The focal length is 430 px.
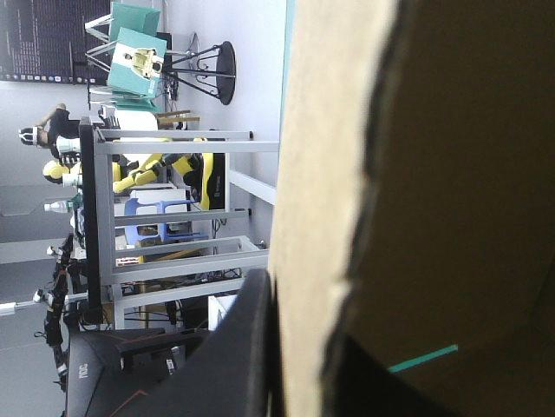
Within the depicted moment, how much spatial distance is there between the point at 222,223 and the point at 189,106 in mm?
1404

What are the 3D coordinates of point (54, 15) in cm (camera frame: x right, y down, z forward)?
(-228.0, -178.1, 449.7)

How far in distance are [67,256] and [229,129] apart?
140.7 cm

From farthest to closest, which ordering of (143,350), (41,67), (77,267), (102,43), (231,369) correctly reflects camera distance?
1. (41,67)
2. (102,43)
3. (77,267)
4. (143,350)
5. (231,369)

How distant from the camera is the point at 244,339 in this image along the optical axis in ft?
0.264

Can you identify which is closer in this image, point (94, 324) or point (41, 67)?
point (94, 324)

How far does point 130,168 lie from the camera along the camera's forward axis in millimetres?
3225

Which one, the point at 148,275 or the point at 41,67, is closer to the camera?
the point at 148,275

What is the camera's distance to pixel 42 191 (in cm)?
490.5

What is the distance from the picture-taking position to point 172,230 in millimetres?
3747

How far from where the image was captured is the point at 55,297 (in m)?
1.815

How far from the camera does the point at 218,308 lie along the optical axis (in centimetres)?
165.8

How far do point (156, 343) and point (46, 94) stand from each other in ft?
13.360

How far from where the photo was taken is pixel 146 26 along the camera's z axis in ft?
9.904

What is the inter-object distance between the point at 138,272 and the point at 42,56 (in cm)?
373.8

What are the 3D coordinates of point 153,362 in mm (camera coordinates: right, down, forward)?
(-419, 609, 1498)

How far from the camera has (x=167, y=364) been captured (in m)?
1.501

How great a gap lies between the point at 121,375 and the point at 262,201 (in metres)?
1.401

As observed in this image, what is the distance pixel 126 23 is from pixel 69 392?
2425 millimetres

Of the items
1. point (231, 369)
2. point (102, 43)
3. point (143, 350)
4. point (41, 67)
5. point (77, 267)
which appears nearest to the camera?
point (231, 369)

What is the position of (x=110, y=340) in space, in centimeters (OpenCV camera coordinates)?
(-59.9, 56.5, 158.7)

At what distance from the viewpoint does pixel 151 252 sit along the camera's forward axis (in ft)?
8.587
